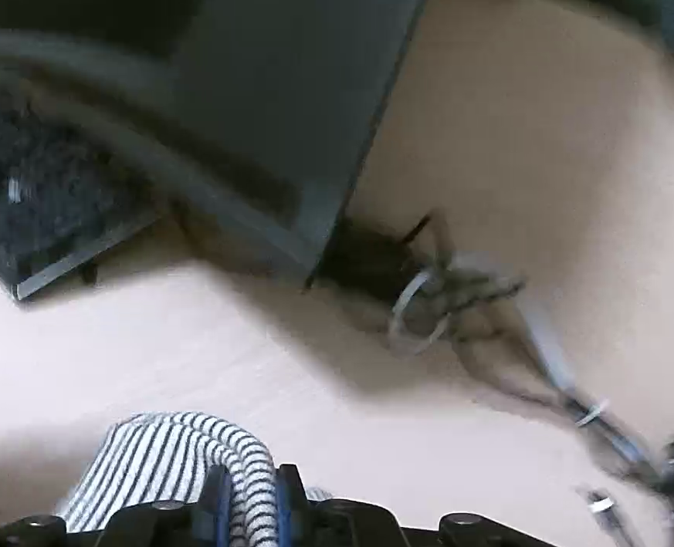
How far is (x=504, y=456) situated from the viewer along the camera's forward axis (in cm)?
36.7

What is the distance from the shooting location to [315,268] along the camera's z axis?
0.294m

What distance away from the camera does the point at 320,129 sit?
0.930 feet

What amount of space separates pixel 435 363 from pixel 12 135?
1.334 feet

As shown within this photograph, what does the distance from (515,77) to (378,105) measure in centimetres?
20.7

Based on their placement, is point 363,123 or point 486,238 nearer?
point 363,123

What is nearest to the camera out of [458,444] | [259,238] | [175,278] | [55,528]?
[55,528]

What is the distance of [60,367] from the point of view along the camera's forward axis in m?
0.309

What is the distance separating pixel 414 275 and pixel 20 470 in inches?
11.14

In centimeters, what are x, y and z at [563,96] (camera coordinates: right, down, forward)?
(17.1, -13.4, 39.7)

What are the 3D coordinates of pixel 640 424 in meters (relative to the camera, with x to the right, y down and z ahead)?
(0.246, 0.110, 0.406)

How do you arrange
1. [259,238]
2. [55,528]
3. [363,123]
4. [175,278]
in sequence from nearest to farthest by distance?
[55,528] → [363,123] → [259,238] → [175,278]

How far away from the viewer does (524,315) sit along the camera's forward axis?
16.45 inches

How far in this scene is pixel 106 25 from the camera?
14.55 inches

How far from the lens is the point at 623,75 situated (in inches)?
14.44

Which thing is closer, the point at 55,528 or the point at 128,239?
the point at 55,528

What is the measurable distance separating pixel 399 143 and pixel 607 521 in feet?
1.108

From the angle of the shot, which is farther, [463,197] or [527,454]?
[463,197]

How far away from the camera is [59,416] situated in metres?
0.280

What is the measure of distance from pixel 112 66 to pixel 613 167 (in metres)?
0.363

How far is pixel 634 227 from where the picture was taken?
0.388 meters

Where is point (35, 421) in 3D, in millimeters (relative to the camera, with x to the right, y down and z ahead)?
(-157, 76, 269)

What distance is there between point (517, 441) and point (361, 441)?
12.2cm
